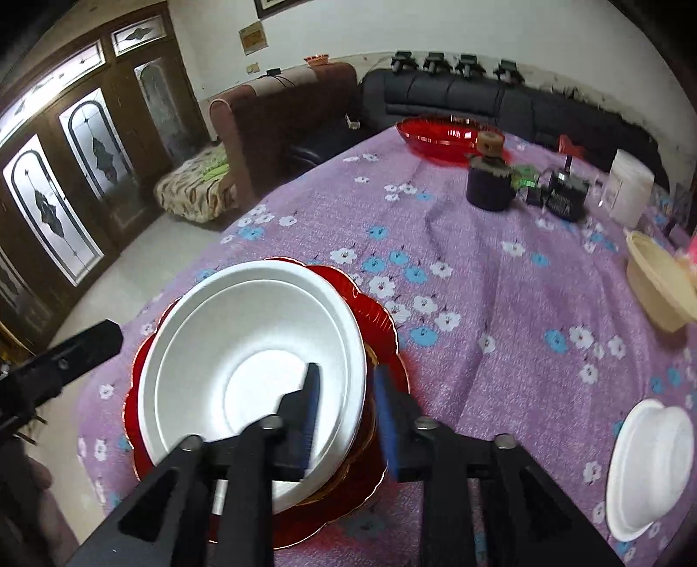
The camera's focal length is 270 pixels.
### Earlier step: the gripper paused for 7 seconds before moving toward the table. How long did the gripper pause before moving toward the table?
7 seconds

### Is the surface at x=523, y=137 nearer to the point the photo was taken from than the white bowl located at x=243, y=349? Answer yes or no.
no

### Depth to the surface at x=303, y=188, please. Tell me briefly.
The surface at x=303, y=188 appears at a camera distance of 0.353 meters.

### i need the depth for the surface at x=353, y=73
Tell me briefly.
The camera sees the surface at x=353, y=73 at a depth of 1.286 meters.

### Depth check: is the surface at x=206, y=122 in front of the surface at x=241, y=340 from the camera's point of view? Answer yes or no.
no

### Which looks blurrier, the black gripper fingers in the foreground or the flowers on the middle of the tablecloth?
The black gripper fingers in the foreground look blurrier.

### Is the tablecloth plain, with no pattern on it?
No, the tablecloth has a floral pattern.

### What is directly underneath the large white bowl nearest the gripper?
A red plate with a gold rim

